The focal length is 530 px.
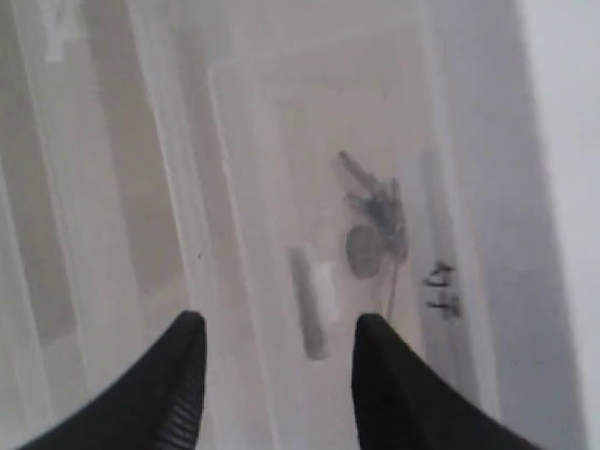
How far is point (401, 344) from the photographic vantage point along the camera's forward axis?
0.340 feet

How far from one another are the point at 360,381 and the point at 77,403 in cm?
16.6

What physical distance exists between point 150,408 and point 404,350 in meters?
0.047

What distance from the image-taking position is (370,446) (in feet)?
0.344

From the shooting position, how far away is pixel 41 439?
69 mm

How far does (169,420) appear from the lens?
8.3 centimetres

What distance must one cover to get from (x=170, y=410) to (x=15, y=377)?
0.645 feet

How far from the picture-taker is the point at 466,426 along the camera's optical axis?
7.7 cm

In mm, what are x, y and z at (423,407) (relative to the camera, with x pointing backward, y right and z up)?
(-82, 18, -27)

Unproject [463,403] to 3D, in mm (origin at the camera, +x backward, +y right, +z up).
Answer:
(-84, 25, -27)

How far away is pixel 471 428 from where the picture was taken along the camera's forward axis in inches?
3.00

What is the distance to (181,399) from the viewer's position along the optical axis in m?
0.092

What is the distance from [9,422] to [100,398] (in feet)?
0.675

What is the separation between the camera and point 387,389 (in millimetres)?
93

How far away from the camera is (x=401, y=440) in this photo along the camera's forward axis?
0.084m

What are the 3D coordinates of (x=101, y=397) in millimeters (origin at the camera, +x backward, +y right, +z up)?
(-81, -30, -26)
